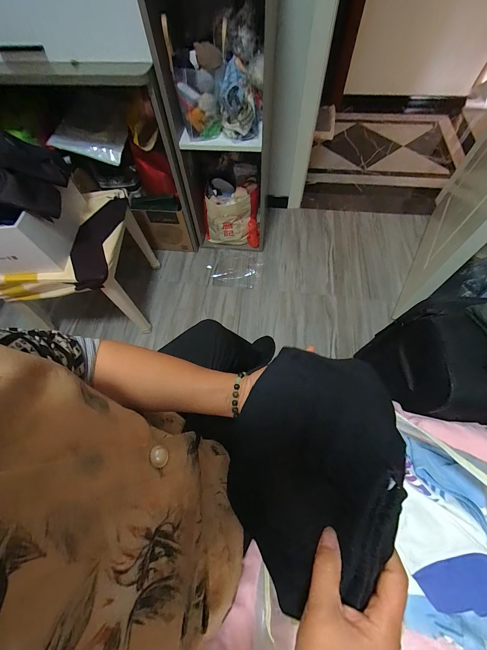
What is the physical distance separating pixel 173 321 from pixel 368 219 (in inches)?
49.47

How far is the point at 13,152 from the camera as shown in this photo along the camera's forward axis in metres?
0.75

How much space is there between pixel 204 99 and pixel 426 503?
4.041 ft

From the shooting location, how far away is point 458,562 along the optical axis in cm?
36.4

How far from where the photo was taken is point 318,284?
1.31m

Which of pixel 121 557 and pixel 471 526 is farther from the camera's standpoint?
pixel 471 526

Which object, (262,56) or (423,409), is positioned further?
(262,56)

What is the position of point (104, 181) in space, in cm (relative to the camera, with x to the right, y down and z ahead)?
(-65.0, -67.3, 122.9)

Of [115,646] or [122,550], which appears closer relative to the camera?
[115,646]

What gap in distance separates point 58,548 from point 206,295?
120.2cm

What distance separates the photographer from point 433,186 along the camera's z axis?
1.66 m

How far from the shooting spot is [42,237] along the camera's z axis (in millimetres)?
770

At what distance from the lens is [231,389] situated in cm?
35.6

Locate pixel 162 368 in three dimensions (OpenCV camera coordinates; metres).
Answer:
(-0.112, 0.060, 0.365)

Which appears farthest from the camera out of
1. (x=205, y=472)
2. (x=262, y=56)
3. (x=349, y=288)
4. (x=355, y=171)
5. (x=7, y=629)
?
(x=355, y=171)

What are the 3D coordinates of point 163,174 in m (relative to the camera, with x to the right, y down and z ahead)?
(-0.348, -0.655, 1.143)

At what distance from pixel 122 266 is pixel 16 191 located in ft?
2.08

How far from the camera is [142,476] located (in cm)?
22.7

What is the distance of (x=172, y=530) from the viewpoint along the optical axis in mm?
207

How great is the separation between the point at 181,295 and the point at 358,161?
1706 millimetres

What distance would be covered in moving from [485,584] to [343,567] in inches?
11.58

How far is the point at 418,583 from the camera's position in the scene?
14.11 inches

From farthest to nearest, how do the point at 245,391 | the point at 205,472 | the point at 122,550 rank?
the point at 205,472 > the point at 245,391 > the point at 122,550
